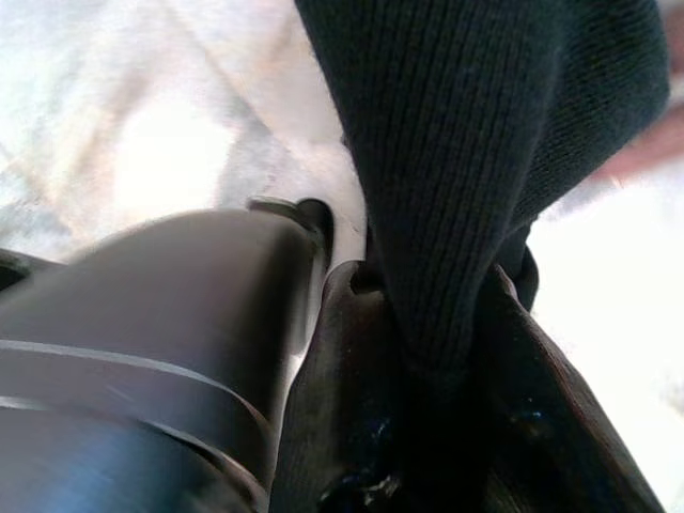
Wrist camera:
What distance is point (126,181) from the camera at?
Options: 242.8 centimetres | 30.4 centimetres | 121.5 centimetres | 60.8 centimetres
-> 60.8 centimetres
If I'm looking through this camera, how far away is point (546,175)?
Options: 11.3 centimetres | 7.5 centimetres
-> 7.5 centimetres
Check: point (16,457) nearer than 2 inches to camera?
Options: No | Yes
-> No
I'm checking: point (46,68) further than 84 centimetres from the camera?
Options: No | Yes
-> No
